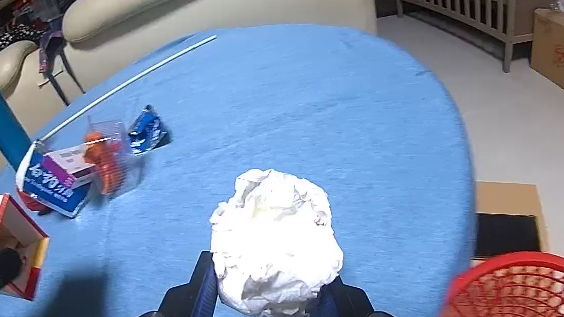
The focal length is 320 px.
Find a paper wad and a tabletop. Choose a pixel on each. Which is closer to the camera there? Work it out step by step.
Paper wad: pixel (274, 251), depth: about 10.2 cm
Tabletop: pixel (308, 122), depth: about 34.8 cm
Depths: 10.2 < 34.8
Answer: paper wad
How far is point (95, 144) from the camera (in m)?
0.311
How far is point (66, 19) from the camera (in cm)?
69.6
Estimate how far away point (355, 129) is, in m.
0.316
